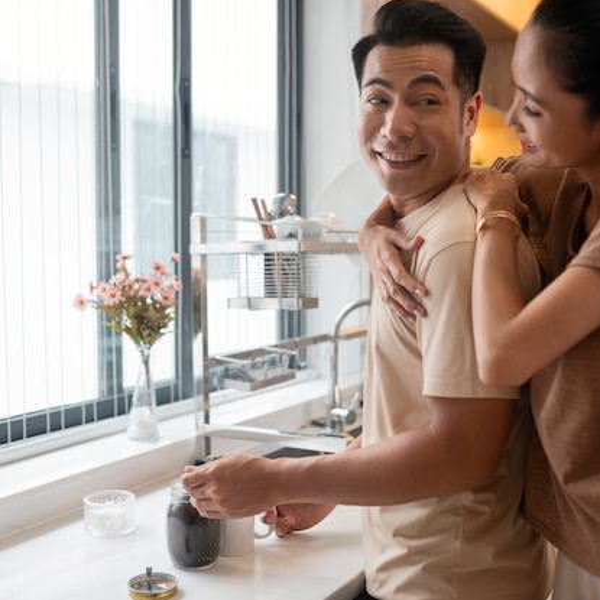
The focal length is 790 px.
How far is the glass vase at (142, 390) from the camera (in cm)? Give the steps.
Edge pixels: (141, 350), (147, 442)
Physical size ≈ 22.7 cm
Size in the image = √((147 - 141)² + (442 - 350)²) = 92 px
Distance = focal length · physical size / size in the image = 790 · 22.7 / 92 = 194.9 cm
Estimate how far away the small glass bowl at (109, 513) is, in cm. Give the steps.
Edge pixels: (83, 513), (135, 513)
Physical size ≈ 9.8 cm
Size in the image = 135 - 83 = 52 px
Distance = focal length · physical size / size in the image = 790 · 9.8 / 52 = 148.9 cm
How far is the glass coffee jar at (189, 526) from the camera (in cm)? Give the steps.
Edge pixels: (179, 481), (178, 568)
Physical size ≈ 14.6 cm
Size in the image = √((179 - 178)² + (568 - 481)²) = 87 px
Distance = focal length · physical size / size in the image = 790 · 14.6 / 87 = 132.6 cm
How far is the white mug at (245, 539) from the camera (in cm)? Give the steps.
Edge pixels: (221, 532), (273, 532)
Physical size ≈ 9.1 cm
Size in the image = 273 - 221 = 52 px
Distance = focal length · physical size / size in the image = 790 · 9.1 / 52 = 138.2 cm
